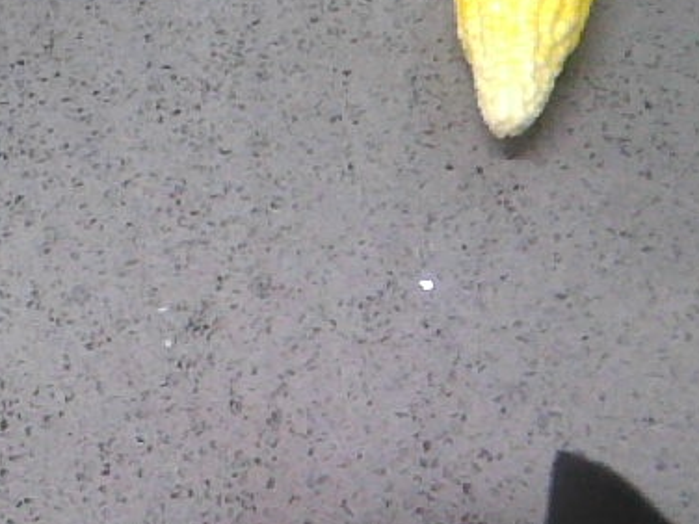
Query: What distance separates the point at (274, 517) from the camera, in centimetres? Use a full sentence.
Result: From the lens, the point at (274, 517) is about 23.7 cm away.
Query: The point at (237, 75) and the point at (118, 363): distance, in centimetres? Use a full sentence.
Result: The distance separating the point at (237, 75) and the point at (118, 363) is roughly 10.8 cm.
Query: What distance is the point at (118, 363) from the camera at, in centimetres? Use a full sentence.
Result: The point at (118, 363) appears at a camera distance of 25.4 cm.
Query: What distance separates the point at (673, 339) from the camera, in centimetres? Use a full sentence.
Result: Seen from the camera, the point at (673, 339) lies at a depth of 26.9 cm.
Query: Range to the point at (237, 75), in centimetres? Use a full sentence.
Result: From where the picture was taken, the point at (237, 75) is about 30.6 cm away.
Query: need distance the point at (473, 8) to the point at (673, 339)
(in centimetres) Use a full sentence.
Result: A straight line from the point at (473, 8) to the point at (673, 339) would be 11.4 cm long.
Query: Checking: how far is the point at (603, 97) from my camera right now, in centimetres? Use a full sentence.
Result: From where the picture was taken, the point at (603, 97) is about 31.0 cm away.
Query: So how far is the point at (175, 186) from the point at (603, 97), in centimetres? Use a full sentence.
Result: Going straight from the point at (175, 186) to the point at (603, 97) covers 14.1 cm.
